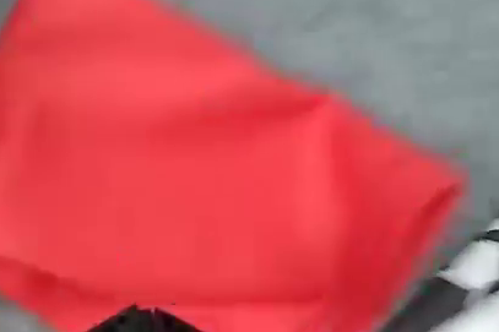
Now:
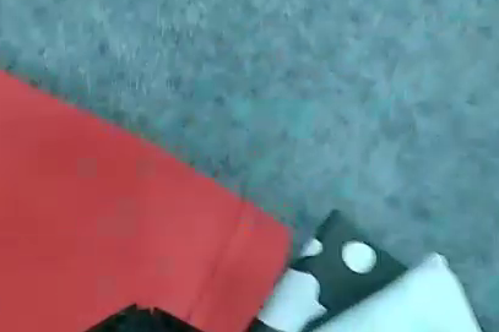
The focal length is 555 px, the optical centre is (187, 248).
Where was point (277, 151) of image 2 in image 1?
[483, 139]
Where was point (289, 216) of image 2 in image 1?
[484, 195]
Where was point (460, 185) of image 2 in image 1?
out of view
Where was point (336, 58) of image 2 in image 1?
out of view
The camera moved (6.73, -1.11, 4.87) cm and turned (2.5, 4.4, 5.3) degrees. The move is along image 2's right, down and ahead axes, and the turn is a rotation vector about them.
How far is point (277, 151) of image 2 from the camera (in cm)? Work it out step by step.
In image 1: (483, 139)
Lens distortion: small
Without the rotation = (483, 139) rotated by (-2.5, -4.4, -5.3) degrees = (419, 144)
Parallax in x = 419 - 277 = 142 px
Pixels from centre = 419 - 187 = 232 px
Depth = (focal length * move right - pixels from centre * move ahead) / parallax = (555 * 6.73 - 232 * 4.87) / 142 = (3735.15 - 1129.84) / 142 = 2605.31 / 142 = 18.3 cm
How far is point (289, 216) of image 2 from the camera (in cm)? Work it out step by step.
In image 1: (484, 195)
Lens distortion: small
Without the rotation = (484, 195) rotated by (-2.5, -4.4, -5.3) degrees = (425, 197)
Parallax in x = 425 - 289 = 136 px
Pixels from centre = 425 - 187 = 238 px
Depth = (focal length * move right - pixels from centre * move ahead) / parallax = (555 * 6.73 - 238 * 4.87) / 136 = (3735.15 - 1159.06) / 136 = 2576.09 / 136 = 18.9 cm
